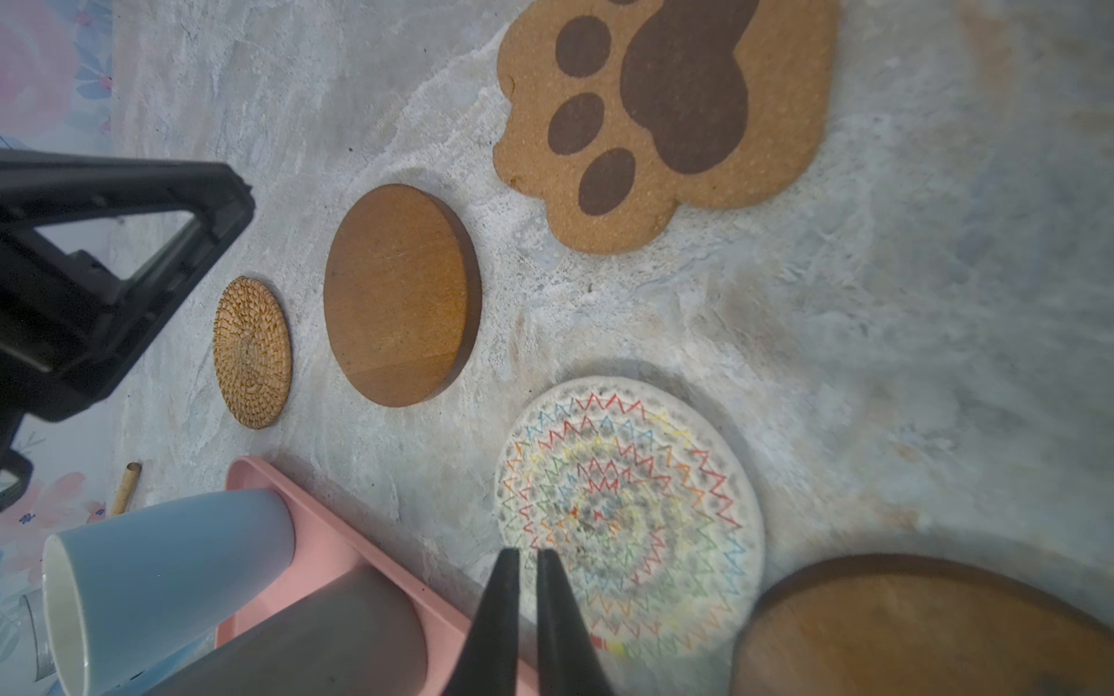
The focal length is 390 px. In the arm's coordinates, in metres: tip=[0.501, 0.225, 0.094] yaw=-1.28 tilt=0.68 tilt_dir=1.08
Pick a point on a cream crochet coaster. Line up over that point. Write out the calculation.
Cream crochet coaster: pixel (633, 512)
Going straight down, the gripper lands at: (609, 483)
Error right in the image ≈ 0.010 m
Error up in the image ≈ -0.009 m
Image right, in the arm's axes = (cos(yaw), sin(yaw)) = (cos(-1.28), sin(-1.28)) = (0.287, -0.958)
Image up, in the arm's axes = (-sin(yaw), cos(yaw)) = (0.958, 0.287)
Move = error right × image right + error up × image up = 0.010 × (0.287, -0.958) + (-0.009) × (0.958, 0.287) = (-0.006, -0.012) m
Goal = tip + move = (0.501, 0.225) + (-0.006, -0.012) = (0.495, 0.213) m
Distance to move = √((-0.006)² + (-0.012)²) = 0.013 m
Lined up before moving (within 0.02 m)? 0.013 < 0.02, so yes
